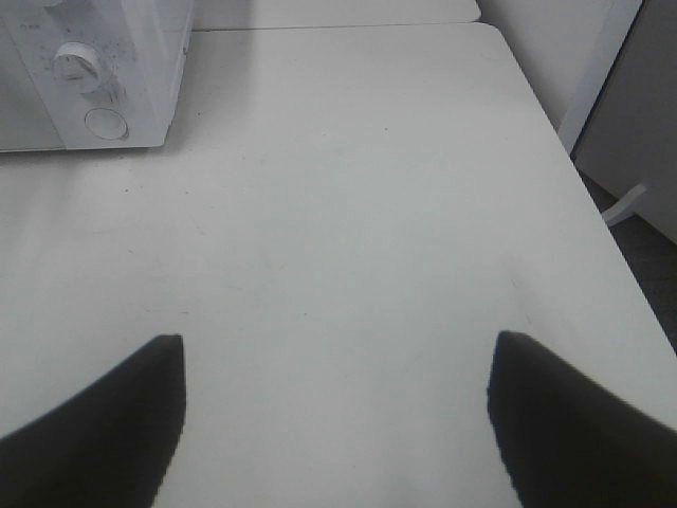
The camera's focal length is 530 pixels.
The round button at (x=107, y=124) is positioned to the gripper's left.
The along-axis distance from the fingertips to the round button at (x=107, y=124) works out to 39 centimeters.
